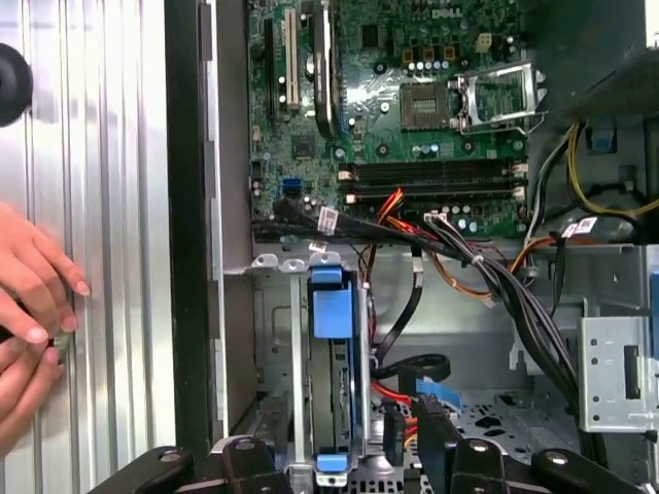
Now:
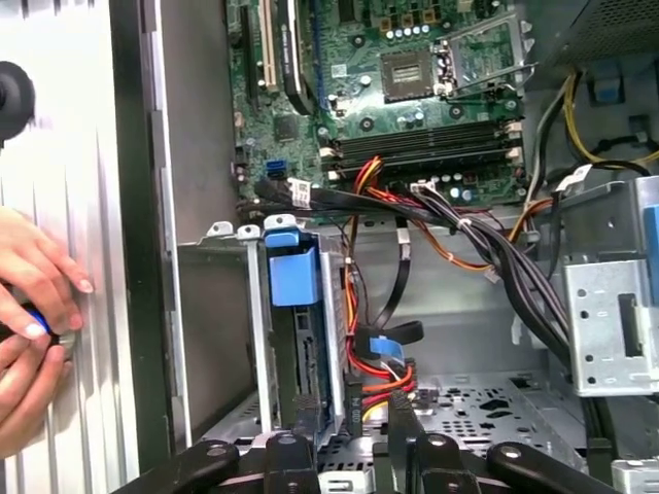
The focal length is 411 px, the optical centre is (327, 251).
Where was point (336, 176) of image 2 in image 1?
[353, 200]
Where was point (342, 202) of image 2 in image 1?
[366, 231]
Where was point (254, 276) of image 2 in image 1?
[296, 307]
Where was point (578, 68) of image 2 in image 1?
[582, 119]
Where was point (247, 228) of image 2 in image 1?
[291, 262]
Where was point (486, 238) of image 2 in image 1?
[497, 274]
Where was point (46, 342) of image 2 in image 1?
[44, 346]
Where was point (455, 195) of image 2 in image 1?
[463, 225]
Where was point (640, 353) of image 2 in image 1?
[638, 396]
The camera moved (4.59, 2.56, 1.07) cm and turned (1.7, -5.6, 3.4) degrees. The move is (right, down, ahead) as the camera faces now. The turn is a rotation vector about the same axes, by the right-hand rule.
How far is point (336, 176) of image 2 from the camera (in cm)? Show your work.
In image 1: (353, 200)
Lens distortion: small
Without the rotation = (353, 200) rotated by (-1.7, 5.6, -3.4) degrees = (391, 209)
Disparity in x = 391 − 336 = 55 px
Pixels from centre = 391 − 327 = 64 px
Depth = (focal length × move right − pixels from centre × move ahead) / disparity = (411 × 4.59 − 64 × 1.07) / 55 = (1886.49 − 68.48) / 55 = 1818.01 / 55 = 33.1 cm
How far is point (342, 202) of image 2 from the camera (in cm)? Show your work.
In image 1: (366, 231)
Lens distortion: small
Without the rotation = (366, 231) rotated by (-1.7, 5.6, -3.4) degrees = (406, 240)
Disparity in x = 406 − 342 = 64 px
Pixels from centre = 406 − 327 = 79 px
Depth = (focal length × move right − pixels from centre × move ahead) / disparity = (411 × 4.59 − 79 × 1.07) / 64 = (1886.49 − 84.53) / 64 = 1801.96 / 64 = 28.2 cm
